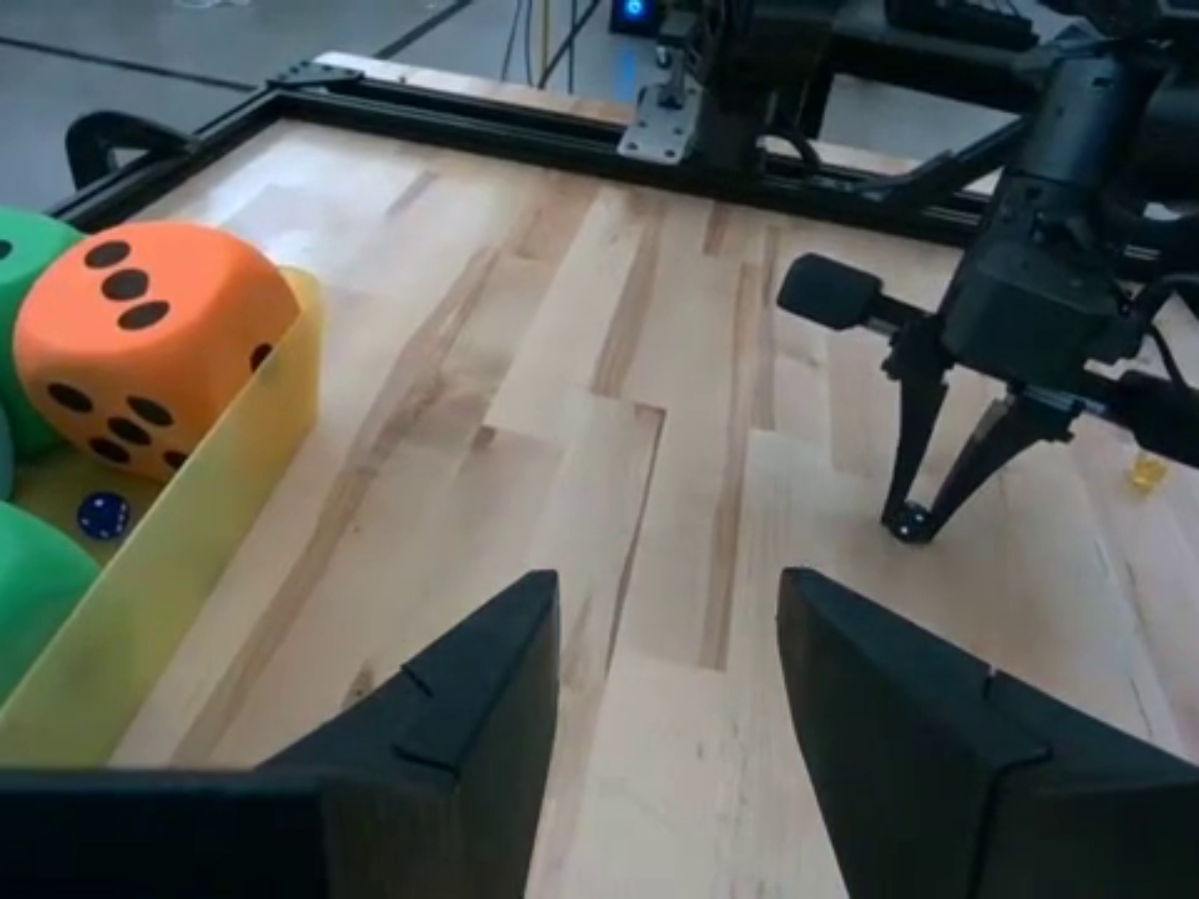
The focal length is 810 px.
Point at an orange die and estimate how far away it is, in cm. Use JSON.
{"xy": [158, 313], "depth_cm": 29.3}
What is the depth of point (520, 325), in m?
0.47
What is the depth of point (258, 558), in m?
0.33
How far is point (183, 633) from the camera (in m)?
0.29
